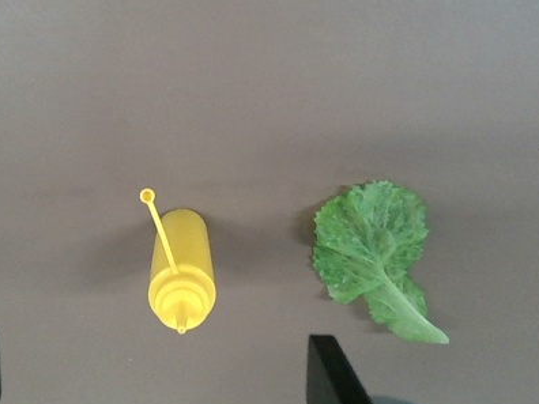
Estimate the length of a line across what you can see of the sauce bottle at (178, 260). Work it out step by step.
Actual span ≈ 4.5 cm
Edges: (152, 262), (211, 258)
Span in the image = √((211 − 152)² + (262 − 258)²) = 59 px
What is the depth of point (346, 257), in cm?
50.1
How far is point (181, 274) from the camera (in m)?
0.37
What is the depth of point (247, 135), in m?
0.49
